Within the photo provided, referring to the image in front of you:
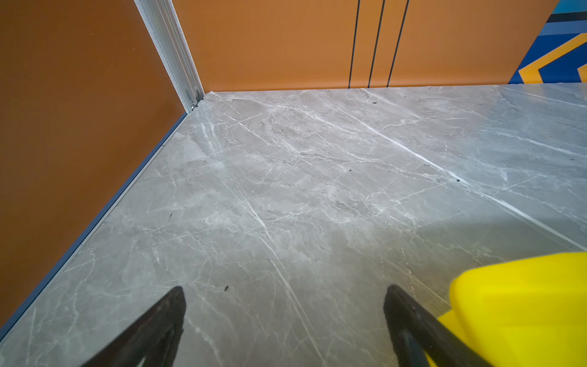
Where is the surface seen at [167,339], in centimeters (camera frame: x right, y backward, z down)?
(-4.7, -7.9, 5.7)

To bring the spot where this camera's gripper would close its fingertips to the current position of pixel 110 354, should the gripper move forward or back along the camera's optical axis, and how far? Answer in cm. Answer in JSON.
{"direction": "back", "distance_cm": 3.6}

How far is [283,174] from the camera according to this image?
259 millimetres

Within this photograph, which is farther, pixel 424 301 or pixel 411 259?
pixel 411 259

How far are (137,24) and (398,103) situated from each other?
0.46m

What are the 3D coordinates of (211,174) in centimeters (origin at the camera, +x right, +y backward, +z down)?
(-10.3, -27.2, -0.7)

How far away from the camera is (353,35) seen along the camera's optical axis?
1.218 feet

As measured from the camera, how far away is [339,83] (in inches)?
16.92

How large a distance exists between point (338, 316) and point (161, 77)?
1.540 feet

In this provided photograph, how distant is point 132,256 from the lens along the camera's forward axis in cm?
20.4

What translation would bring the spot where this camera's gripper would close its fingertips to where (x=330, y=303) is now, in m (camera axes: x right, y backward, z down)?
(0.033, -0.065, 0.038)

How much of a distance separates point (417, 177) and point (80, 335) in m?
0.34

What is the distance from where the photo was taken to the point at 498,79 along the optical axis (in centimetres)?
38.5

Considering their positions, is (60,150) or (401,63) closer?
(60,150)

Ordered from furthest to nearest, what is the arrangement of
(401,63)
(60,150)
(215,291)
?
(401,63) > (60,150) > (215,291)

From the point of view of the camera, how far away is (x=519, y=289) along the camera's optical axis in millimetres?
89

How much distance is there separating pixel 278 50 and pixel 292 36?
0.04m

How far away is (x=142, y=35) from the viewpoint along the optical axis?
35.5 centimetres

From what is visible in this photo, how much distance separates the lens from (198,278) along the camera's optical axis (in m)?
0.18

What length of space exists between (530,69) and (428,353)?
538 mm

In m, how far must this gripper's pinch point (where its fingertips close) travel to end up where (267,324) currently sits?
0.08

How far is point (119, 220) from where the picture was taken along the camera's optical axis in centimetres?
23.5

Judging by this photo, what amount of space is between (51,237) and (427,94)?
1.860 ft

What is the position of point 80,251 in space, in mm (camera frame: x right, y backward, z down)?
(-216, -212, 69)

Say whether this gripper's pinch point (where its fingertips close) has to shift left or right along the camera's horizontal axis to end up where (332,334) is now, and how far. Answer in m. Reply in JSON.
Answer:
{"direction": "right", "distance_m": 0.032}

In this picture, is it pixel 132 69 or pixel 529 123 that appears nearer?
pixel 529 123

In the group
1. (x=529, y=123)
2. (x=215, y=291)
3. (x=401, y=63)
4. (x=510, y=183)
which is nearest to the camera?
(x=215, y=291)
